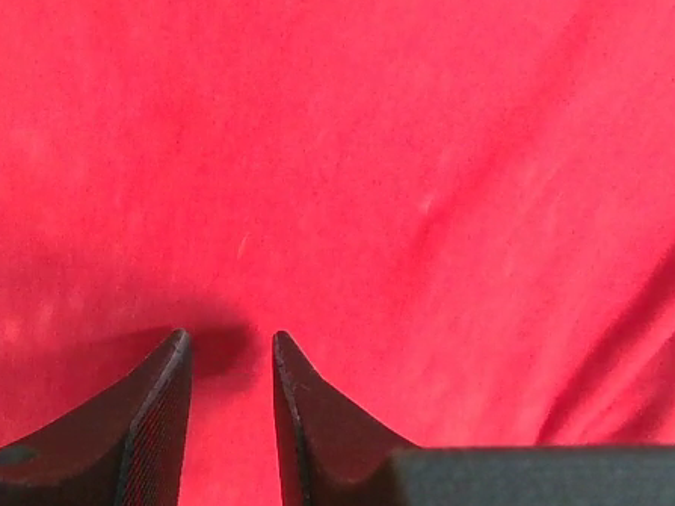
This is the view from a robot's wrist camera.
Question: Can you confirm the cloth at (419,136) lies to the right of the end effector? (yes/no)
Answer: Yes

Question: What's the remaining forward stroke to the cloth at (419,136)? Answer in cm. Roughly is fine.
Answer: Around 5 cm

